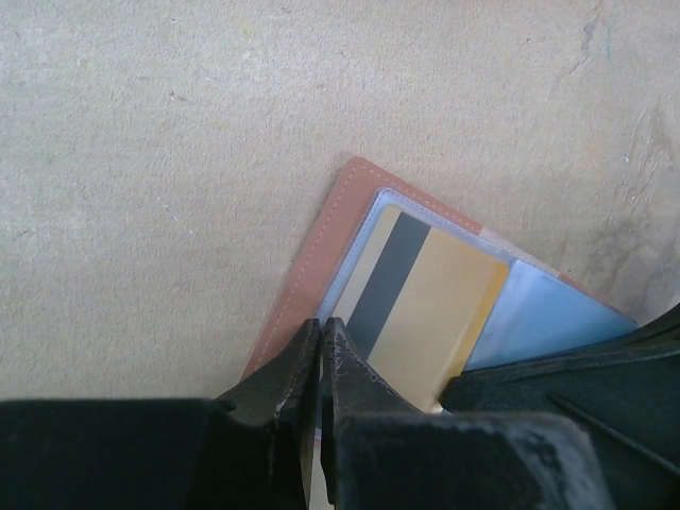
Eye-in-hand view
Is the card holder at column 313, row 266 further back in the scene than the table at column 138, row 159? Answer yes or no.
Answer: yes
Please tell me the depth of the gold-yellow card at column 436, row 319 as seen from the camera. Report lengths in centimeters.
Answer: 15.9 cm
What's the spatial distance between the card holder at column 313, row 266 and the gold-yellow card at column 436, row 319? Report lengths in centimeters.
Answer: 5.1 cm
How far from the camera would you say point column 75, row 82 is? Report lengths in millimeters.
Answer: 125 mm
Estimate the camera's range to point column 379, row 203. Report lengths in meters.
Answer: 0.153 m
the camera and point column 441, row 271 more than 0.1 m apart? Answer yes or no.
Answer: yes
